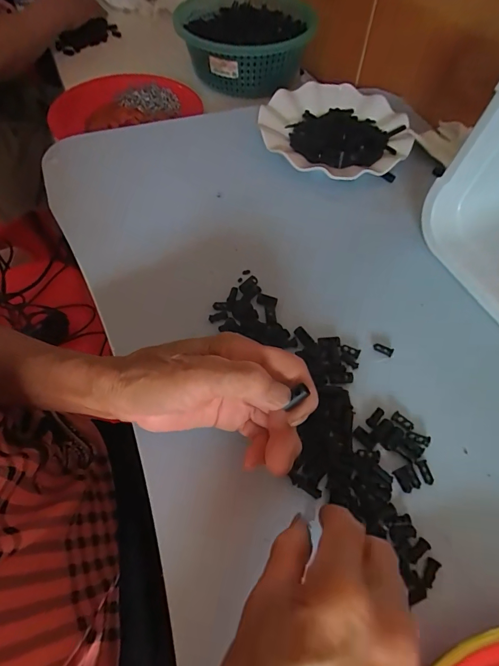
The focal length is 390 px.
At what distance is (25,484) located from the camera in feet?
0.901

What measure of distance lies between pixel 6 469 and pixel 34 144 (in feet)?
2.775

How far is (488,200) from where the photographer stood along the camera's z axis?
0.384 m

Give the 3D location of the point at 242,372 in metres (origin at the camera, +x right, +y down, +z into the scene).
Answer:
(-0.004, 0.022, 0.214)

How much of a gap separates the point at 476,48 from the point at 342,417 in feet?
2.056

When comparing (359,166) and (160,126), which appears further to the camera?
(160,126)

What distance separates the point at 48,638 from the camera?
0.839ft

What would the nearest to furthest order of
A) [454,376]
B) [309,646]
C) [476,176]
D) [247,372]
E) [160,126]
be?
[309,646] → [247,372] → [454,376] → [476,176] → [160,126]

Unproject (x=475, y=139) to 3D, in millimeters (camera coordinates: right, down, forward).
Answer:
(190, -163, 326)

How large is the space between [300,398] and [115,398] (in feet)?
0.358

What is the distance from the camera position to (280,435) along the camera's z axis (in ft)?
0.752

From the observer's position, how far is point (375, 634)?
146 mm

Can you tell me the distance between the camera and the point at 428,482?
270 mm

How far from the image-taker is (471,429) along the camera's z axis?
295 mm

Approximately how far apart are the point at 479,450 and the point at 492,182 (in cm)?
25.5

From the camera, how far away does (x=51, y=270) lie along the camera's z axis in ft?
2.281

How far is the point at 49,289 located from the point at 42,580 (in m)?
0.502

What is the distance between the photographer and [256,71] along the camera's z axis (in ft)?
2.083

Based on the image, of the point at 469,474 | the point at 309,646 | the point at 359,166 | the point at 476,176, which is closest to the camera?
the point at 309,646

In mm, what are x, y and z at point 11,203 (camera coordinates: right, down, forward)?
(-475, -259, 774)

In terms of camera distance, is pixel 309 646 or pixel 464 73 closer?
pixel 309 646

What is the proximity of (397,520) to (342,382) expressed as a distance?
0.338 feet
